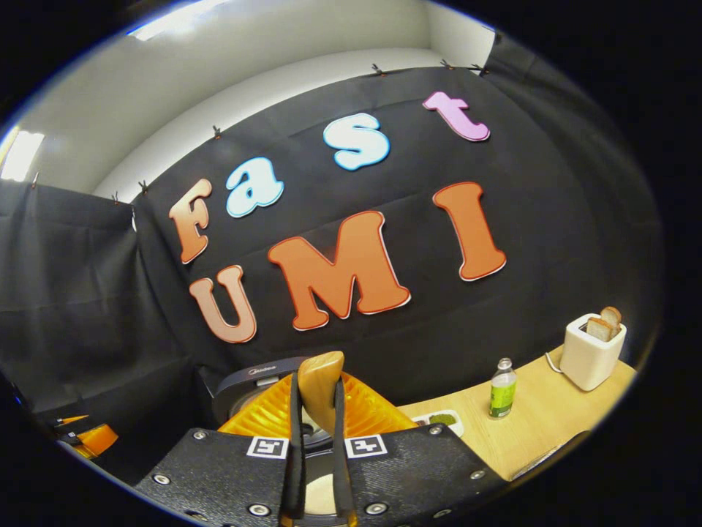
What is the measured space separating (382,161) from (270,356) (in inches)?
32.44

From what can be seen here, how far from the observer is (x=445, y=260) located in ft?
2.058

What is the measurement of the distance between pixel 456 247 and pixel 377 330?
0.355 metres

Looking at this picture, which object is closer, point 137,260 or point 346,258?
point 346,258

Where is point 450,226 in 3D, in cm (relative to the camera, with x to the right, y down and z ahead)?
(29.1, -11.9, 62.4)

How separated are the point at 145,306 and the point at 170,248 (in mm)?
325

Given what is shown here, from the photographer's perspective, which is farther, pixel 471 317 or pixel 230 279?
pixel 230 279

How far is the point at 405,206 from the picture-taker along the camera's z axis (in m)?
0.636

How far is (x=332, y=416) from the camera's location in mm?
107

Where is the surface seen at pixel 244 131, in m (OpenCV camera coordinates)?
(-0.406, -0.619, 0.734)

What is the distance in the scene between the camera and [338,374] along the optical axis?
11.8 centimetres

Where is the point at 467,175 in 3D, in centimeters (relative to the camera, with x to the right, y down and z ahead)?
(37.1, -30.4, 61.2)

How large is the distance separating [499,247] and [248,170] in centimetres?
88.5

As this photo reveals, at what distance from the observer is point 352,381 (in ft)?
0.391

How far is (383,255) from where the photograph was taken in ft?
2.112

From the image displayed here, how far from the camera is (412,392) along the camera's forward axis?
642mm

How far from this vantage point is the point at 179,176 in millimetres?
760

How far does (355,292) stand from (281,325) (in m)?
0.274

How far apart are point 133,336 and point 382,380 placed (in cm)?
97.3

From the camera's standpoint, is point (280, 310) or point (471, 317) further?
point (280, 310)

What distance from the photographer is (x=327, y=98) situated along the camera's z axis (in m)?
0.675
